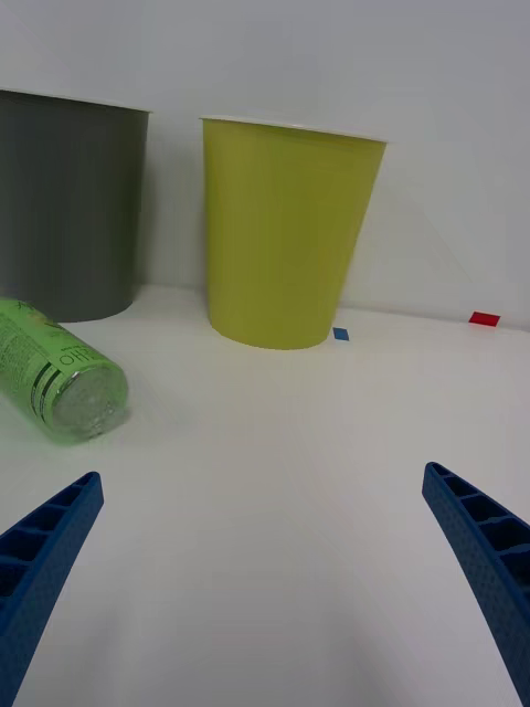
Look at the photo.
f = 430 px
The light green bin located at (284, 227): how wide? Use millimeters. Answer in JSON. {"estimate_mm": 163}
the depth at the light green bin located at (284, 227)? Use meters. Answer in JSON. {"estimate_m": 0.43}
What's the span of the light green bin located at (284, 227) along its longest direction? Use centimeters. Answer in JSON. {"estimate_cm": 23}
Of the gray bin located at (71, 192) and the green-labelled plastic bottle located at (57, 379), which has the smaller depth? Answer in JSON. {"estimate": "green-labelled plastic bottle"}
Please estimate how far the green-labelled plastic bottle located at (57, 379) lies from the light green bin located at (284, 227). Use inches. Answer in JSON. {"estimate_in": 10}
